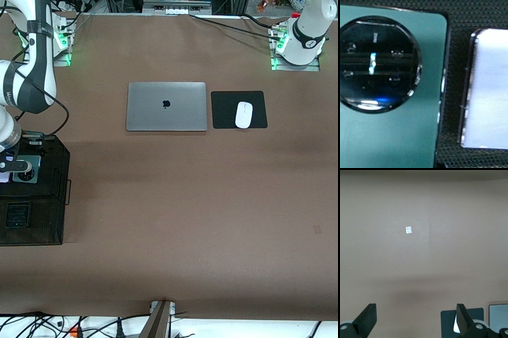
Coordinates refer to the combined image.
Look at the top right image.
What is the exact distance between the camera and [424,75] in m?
0.139

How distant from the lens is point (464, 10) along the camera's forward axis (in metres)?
0.328

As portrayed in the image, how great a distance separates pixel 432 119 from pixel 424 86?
0.054 feet

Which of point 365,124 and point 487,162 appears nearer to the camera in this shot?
point 365,124

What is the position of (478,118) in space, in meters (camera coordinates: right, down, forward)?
(0.036, 0.023, 0.206)

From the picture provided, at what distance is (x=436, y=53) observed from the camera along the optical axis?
140 millimetres

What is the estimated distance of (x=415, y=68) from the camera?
0.135 metres

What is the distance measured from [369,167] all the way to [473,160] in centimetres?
22.5

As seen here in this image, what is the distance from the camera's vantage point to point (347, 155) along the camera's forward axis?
5.32 inches

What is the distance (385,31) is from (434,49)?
0.082 ft

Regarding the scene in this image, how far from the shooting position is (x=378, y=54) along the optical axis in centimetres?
13.3

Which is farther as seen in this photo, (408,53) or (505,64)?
(505,64)

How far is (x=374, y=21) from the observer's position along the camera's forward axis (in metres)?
0.133

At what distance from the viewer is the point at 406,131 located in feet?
0.455

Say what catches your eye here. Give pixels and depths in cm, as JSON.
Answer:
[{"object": "green phone", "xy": [365, 136], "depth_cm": 13.6}]

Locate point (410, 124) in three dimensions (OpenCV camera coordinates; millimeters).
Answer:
(-7, 19, 139)

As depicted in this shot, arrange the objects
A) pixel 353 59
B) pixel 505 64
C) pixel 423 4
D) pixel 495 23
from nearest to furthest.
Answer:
pixel 353 59
pixel 505 64
pixel 423 4
pixel 495 23

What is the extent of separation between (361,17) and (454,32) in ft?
0.690
